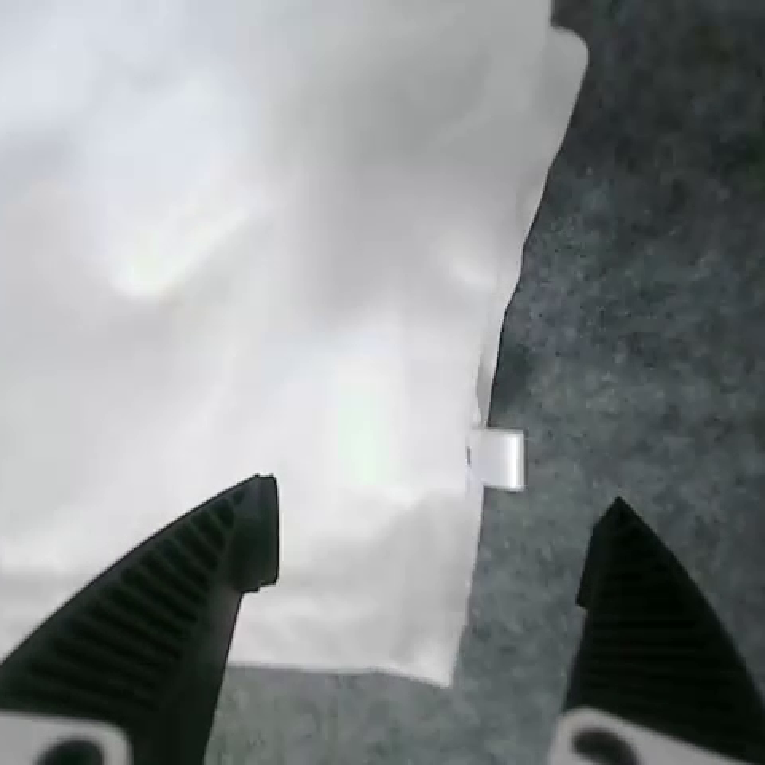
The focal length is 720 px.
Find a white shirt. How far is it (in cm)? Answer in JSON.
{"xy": [203, 319], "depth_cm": 18.4}
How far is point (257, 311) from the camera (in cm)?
18.2
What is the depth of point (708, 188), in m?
0.164
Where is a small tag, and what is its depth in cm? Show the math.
Position in the image: (496, 459)
Edge pixels: (497, 427), (497, 488)
Span in the image = 488 - 427 = 61 px
Actual span ≈ 1.7 cm
Depth = focal length · actual span / span in the image = 720 · 1.7 / 61 = 20.1 cm
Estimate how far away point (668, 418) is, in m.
0.180
